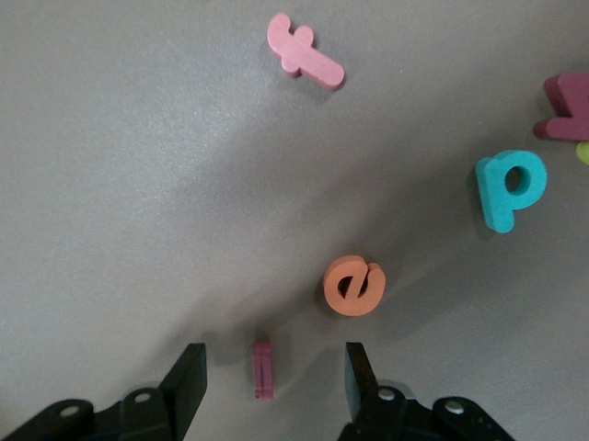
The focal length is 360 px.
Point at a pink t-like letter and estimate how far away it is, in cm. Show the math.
Pixel: (306, 57)
Edge pixels: (271, 18), (329, 88)
Size in pixels = sqrt((329 - 271)^2 + (88 - 18)^2) = 91 px
True size: about 3.3 cm
Depth = focal length * true size / size in pixels = 360 * 3.3 / 91 = 13.1 cm
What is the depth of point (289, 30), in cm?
13.4
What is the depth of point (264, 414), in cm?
17.2
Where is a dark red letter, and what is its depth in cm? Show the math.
Pixel: (566, 105)
Edge pixels: (561, 74), (561, 140)
Size in pixels = 140 - 74 = 66 px
True size: about 2.5 cm
Depth = focal length * true size / size in pixels = 360 * 2.5 / 66 = 13.6 cm
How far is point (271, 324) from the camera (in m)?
0.16
